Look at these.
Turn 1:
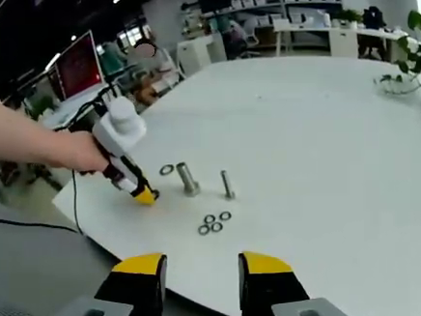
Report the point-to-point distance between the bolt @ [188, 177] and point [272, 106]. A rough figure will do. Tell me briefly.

My estimate is 35 centimetres.

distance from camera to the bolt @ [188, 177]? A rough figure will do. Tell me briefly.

It's roughly 36 centimetres from the lens.

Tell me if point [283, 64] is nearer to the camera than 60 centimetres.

No.

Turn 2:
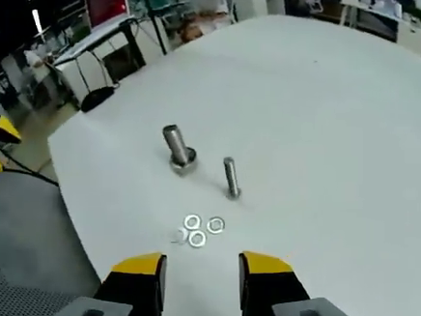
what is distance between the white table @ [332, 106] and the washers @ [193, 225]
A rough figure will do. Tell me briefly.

About 29 centimetres.

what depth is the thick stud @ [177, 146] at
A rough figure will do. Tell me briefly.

The camera is 24 centimetres from the thick stud @ [177, 146].

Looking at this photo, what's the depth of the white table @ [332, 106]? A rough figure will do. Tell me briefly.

About 30 centimetres from the camera.

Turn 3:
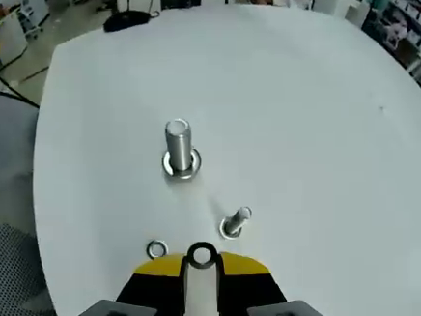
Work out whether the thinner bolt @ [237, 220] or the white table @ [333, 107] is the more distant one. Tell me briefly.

I think the white table.

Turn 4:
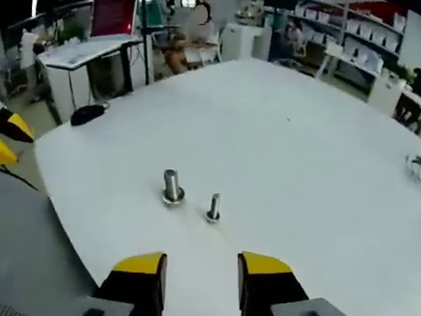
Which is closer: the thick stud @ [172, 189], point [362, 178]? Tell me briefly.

Going with the thick stud @ [172, 189].

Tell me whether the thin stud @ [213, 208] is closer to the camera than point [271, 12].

Yes.

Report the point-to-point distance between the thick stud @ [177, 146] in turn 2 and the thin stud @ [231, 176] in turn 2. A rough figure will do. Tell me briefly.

My estimate is 8 centimetres.

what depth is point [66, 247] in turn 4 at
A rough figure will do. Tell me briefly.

25 centimetres or so.

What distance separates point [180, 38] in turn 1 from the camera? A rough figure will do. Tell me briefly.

Around 471 centimetres.

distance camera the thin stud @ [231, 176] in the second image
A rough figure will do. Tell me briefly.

20 centimetres.

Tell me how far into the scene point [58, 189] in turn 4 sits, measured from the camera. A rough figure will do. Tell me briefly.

Somewhere near 32 centimetres.

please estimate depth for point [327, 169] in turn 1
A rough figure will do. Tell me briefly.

Point [327, 169] in turn 1 sits about 33 centimetres away.

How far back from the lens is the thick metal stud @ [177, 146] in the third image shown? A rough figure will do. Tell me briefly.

15 centimetres or so.

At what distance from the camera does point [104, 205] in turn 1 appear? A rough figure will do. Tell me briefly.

Somewhere near 42 centimetres.

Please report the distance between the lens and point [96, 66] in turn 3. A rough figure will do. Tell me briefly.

Point [96, 66] in turn 3 sits about 30 centimetres away.

